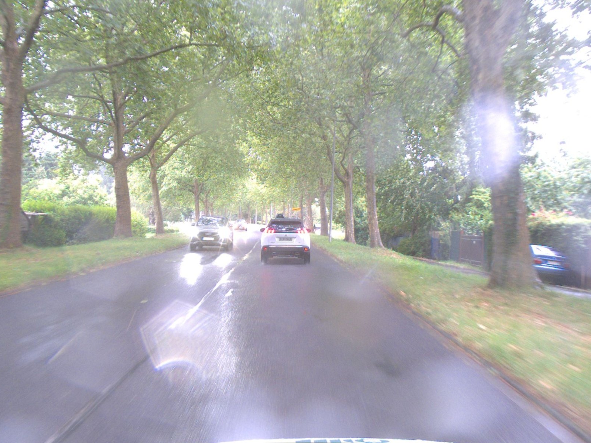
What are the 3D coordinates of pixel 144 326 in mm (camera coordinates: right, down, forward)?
(-2086, 1385, 8344)

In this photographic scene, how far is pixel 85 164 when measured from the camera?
1734 inches

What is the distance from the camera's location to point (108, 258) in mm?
18669

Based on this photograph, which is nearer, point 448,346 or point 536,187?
point 448,346

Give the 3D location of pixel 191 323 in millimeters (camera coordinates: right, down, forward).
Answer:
(-1463, 1379, 8469)

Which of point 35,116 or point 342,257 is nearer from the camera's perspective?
point 342,257

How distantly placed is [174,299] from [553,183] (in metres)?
22.1

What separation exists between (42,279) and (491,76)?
10.7 meters

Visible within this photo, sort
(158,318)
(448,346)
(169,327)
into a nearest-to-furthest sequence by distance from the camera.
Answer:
(448,346)
(169,327)
(158,318)

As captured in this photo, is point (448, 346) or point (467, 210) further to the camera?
point (467, 210)

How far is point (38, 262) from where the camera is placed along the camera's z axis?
53.6ft

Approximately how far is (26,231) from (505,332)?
32.2 meters

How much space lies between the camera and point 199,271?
1670 centimetres

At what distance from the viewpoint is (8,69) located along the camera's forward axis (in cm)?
1958

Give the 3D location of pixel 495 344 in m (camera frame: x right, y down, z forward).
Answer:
(2.29, 1.34, 6.76)

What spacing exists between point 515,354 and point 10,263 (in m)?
13.3

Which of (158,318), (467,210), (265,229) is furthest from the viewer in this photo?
(467,210)

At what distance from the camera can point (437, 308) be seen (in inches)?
369

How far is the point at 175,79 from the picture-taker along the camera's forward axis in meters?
23.0

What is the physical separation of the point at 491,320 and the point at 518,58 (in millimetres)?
3492

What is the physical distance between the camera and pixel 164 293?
39.1ft

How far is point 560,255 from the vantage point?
2209 cm

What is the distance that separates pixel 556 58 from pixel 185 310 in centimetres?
654
